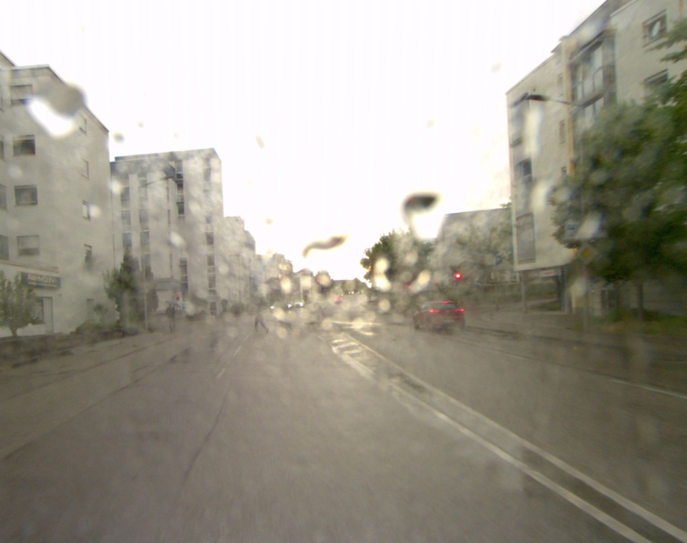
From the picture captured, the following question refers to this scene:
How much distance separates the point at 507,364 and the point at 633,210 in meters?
11.4

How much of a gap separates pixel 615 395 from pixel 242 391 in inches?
249

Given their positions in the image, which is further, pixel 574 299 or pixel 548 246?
pixel 548 246

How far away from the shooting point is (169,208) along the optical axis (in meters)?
54.9

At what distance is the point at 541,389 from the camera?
9.13m

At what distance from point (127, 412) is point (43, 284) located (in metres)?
17.9

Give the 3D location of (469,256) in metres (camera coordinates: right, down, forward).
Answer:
(13.09, -1.38, 56.85)

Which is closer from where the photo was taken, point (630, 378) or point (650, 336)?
point (630, 378)

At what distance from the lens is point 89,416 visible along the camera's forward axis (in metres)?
6.57

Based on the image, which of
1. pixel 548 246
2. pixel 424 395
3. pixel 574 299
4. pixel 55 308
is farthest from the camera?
pixel 548 246

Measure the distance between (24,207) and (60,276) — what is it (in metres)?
4.16

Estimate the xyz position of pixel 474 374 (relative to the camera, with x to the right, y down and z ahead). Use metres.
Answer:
(2.68, 2.30, 10.82)

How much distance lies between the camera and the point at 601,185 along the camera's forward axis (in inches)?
716

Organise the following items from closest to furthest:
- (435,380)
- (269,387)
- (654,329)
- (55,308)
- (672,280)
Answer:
(269,387)
(435,380)
(654,329)
(672,280)
(55,308)

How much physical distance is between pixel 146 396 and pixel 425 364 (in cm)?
728

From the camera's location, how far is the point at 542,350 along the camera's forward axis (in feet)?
52.6

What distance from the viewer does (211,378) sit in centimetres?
1026

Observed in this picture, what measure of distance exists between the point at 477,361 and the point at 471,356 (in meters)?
1.30

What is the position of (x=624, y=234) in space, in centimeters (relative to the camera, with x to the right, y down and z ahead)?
(941, -113, 1886)

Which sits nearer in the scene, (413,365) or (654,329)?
(413,365)

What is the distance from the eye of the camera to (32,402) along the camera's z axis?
7.35 meters

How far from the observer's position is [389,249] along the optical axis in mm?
62407

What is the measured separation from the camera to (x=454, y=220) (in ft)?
222
